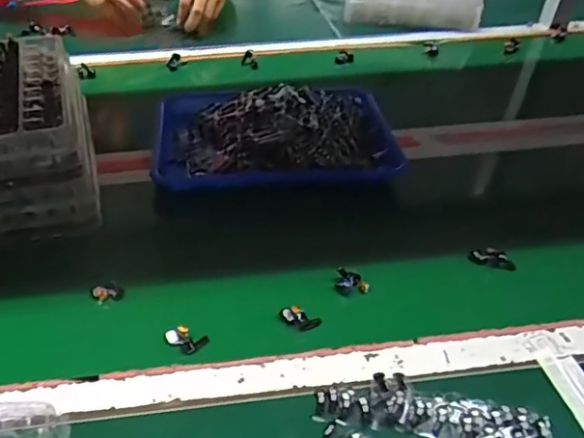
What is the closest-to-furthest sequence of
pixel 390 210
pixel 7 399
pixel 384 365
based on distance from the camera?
pixel 7 399 < pixel 384 365 < pixel 390 210

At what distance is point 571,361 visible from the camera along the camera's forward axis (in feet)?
1.81

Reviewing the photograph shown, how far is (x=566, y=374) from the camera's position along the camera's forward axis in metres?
0.54

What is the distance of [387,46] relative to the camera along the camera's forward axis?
3.683 feet

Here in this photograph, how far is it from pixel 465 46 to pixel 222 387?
3.004 feet

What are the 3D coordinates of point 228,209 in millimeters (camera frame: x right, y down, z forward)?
(-89, -12, 759)

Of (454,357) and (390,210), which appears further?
(390,210)

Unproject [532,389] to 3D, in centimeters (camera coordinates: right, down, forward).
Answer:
(21.7, 15.7, 53.4)

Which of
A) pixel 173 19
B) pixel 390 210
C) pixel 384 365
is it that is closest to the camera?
pixel 384 365

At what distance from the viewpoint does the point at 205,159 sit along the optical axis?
30.10 inches

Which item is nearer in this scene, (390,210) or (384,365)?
(384,365)

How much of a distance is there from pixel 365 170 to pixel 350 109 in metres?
0.12

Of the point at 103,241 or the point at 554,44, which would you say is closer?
the point at 103,241

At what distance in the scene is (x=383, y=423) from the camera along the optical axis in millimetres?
480

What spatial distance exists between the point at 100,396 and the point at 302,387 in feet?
0.60

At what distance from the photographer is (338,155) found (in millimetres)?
716

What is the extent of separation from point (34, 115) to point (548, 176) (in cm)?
104.5

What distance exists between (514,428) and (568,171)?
83.2 centimetres

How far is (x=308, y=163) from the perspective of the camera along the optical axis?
725 millimetres

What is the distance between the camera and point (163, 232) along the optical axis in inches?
29.43

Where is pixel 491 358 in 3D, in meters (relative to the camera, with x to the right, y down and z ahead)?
(0.186, 0.133, 0.548)

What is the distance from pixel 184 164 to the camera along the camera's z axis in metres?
0.76

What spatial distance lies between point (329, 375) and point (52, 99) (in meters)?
0.44
